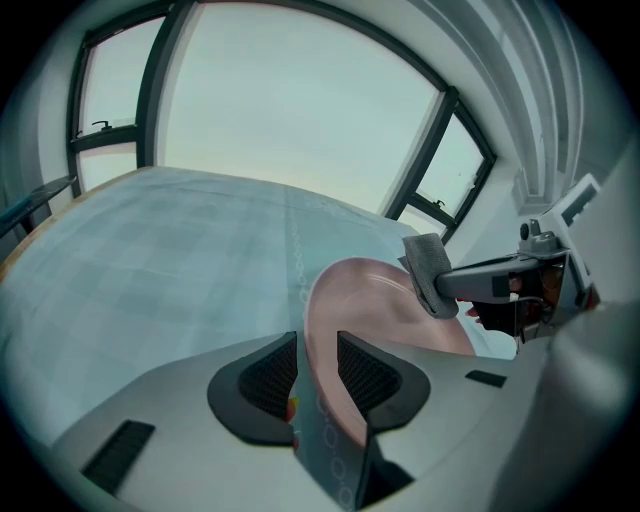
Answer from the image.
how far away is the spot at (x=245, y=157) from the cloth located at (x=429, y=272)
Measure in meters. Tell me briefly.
~0.910 m
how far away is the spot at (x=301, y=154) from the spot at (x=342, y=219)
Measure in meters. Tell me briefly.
~0.537 m
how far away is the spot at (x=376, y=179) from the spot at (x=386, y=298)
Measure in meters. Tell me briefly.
~0.904 m
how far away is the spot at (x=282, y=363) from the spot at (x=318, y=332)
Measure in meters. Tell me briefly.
~0.058 m
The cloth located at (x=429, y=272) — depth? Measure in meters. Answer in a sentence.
It's about 0.144 m away.
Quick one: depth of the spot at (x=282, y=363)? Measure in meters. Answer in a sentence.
It's roughly 0.084 m from the lens.
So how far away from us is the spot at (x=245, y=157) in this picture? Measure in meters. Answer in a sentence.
It's roughly 0.666 m from the lens.
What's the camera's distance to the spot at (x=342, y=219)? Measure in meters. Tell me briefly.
Roughly 0.445 m.
